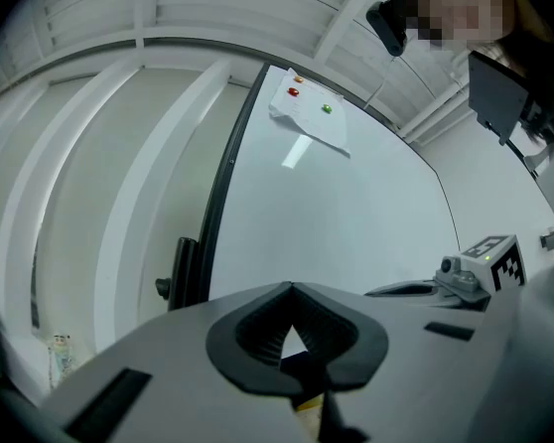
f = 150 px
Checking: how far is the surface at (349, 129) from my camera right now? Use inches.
13.8
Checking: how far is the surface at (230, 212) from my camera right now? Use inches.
7.4
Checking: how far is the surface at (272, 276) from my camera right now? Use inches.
7.2
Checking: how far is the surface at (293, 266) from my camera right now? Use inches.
7.7
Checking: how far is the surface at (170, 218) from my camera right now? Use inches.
23.5
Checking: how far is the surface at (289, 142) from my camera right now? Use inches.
10.0
